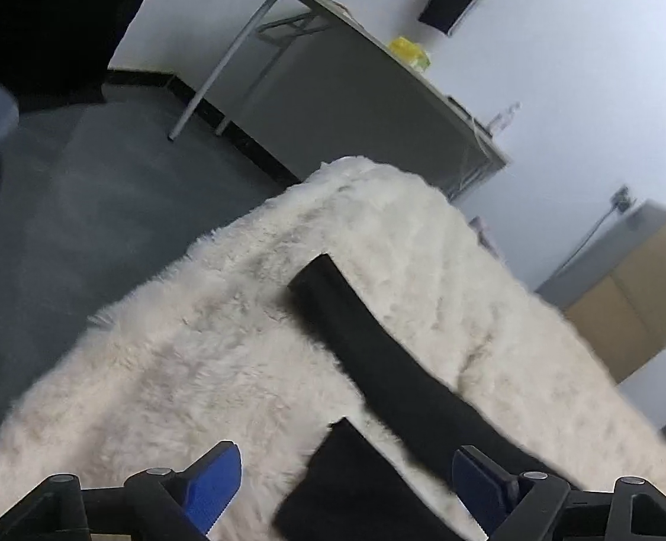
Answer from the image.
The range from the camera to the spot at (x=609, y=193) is 5.0 feet.
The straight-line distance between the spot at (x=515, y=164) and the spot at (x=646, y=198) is 1.9 feet.
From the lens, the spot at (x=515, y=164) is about 5.2 feet away.
